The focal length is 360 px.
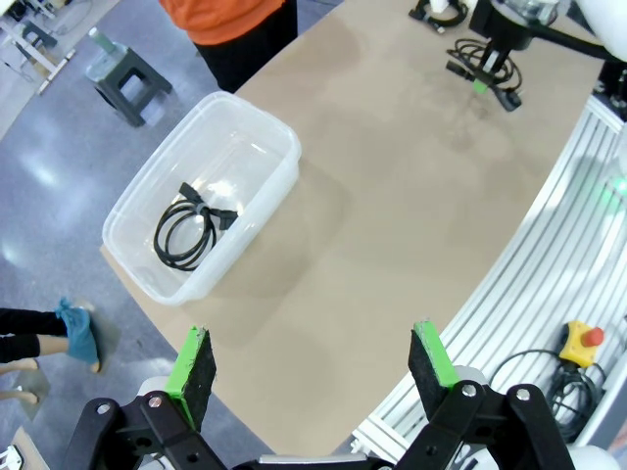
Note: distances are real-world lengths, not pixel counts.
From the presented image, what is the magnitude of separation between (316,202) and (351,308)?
0.189 m

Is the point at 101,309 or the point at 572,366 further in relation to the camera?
the point at 101,309

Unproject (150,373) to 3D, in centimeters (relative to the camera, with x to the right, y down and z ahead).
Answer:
(-77.0, 62.9, 150.2)

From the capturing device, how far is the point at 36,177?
1990mm

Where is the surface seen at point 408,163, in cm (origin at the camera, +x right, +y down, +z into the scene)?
(16.9, -13.8, 59.4)

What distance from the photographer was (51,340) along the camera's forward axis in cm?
130.0

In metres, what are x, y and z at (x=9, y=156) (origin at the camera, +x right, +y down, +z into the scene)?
(-2.540, -0.724, 2.139)

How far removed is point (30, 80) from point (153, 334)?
273.6cm

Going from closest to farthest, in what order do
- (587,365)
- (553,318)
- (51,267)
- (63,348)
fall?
1. (587,365)
2. (553,318)
3. (63,348)
4. (51,267)

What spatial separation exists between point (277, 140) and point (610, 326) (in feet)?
2.668

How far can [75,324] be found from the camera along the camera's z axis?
1487 mm

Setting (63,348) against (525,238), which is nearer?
(525,238)

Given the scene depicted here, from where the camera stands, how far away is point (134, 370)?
152.0 cm

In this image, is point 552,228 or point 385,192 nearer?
point 385,192

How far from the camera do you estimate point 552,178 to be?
67.9 cm

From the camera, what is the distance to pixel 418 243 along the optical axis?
0.558m

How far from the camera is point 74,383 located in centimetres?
155.7

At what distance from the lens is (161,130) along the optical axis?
1839 mm

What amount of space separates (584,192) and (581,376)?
42.2 centimetres

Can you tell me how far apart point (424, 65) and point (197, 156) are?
1.599 ft

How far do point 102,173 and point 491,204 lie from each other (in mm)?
2065

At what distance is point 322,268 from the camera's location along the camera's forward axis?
1.885ft

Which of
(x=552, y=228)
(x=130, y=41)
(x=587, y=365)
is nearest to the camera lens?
(x=587, y=365)
